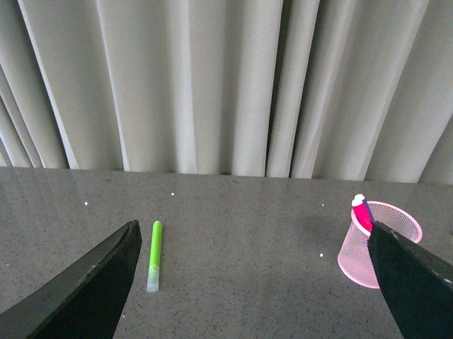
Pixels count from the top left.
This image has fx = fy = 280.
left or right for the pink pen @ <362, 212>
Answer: Right
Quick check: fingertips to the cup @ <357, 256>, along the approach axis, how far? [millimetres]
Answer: 213 mm
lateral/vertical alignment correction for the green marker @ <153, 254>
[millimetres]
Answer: 120 mm to the left; 256 mm down
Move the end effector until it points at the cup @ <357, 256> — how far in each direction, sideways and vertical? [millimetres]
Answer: 181 mm to the right; 237 mm down
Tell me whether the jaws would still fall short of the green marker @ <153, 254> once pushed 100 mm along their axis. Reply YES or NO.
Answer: YES
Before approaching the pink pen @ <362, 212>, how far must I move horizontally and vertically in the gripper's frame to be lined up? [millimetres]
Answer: 185 mm to the right; 178 mm down
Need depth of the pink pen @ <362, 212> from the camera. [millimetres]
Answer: 398 mm
